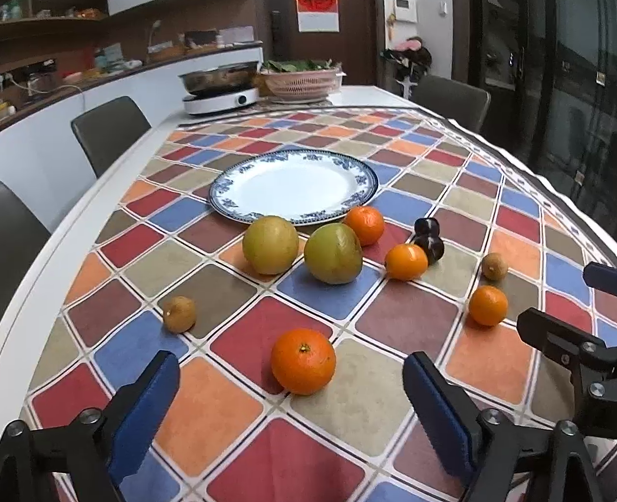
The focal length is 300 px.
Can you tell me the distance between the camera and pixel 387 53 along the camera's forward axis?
1.935m

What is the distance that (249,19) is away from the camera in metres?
1.699

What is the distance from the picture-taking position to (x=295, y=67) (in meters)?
0.926

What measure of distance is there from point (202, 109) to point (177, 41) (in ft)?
5.154

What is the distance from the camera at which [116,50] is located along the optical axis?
1.574 meters

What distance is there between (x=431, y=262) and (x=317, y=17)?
8.213ft

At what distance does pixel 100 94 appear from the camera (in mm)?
1144

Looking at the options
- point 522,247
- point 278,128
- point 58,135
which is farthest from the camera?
point 58,135

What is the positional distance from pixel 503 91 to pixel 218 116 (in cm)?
208.4

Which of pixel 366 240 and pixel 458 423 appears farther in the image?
pixel 366 240

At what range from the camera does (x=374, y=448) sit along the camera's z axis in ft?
0.477

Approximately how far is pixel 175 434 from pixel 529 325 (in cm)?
21.3

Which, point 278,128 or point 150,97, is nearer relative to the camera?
point 278,128

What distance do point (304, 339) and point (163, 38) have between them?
2435mm

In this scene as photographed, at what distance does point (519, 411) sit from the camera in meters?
0.148

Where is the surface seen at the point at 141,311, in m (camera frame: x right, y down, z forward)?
(-0.147, 0.051, 0.233)

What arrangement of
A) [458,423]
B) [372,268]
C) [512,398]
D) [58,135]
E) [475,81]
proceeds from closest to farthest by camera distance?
[458,423] < [512,398] < [372,268] < [58,135] < [475,81]

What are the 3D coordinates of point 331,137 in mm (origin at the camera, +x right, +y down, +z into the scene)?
(47, -224, 565)

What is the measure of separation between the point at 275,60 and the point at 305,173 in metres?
2.217

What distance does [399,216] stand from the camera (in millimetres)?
334

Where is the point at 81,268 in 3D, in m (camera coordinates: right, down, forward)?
(-0.268, 0.016, 0.283)

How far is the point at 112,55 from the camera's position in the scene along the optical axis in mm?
1586

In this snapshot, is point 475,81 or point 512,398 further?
point 475,81
